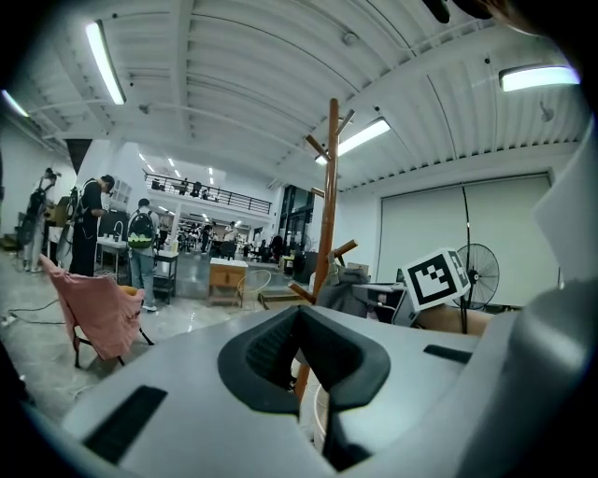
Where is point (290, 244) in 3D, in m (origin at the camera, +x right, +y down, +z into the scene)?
(-0.376, 0.240, 5.534)

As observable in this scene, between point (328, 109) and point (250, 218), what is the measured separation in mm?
4279

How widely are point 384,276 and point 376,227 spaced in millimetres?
1238

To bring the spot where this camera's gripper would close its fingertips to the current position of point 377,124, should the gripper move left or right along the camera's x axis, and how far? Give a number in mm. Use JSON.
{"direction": "right", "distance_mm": 941}

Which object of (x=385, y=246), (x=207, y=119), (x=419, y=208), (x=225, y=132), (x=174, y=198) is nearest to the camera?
(x=207, y=119)

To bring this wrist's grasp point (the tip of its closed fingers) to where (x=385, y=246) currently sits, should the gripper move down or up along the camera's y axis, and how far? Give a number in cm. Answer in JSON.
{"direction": "down", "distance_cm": 16.5}

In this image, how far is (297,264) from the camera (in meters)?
4.43

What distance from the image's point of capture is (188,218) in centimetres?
443.2

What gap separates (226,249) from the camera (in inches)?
168.61

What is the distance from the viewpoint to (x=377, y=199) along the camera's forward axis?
3.30 metres

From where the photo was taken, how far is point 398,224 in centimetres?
294.0

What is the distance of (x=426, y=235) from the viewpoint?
7.837 ft

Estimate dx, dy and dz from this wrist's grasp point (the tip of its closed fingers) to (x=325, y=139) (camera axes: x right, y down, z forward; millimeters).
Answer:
(456, -1818, 2093)

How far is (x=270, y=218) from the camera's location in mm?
5322

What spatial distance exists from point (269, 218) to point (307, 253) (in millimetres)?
2172

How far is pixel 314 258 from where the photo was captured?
423.8 centimetres

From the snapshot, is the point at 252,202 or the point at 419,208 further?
the point at 252,202

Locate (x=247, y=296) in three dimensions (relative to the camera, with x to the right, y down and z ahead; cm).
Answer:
(-117.8, 131.4, 293.1)

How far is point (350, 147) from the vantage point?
1.80m

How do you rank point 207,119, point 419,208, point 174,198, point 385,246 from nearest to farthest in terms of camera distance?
point 207,119
point 419,208
point 385,246
point 174,198

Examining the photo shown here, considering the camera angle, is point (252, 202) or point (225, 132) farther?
point (252, 202)

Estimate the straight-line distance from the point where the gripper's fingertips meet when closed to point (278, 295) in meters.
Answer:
3.22

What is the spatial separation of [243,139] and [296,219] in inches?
138.40

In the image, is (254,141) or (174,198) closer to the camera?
(254,141)

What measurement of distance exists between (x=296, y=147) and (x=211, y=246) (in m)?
4.66

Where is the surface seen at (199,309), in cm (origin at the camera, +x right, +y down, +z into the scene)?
(-177.7, 127.2, 204.2)

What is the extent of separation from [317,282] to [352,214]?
3918 millimetres
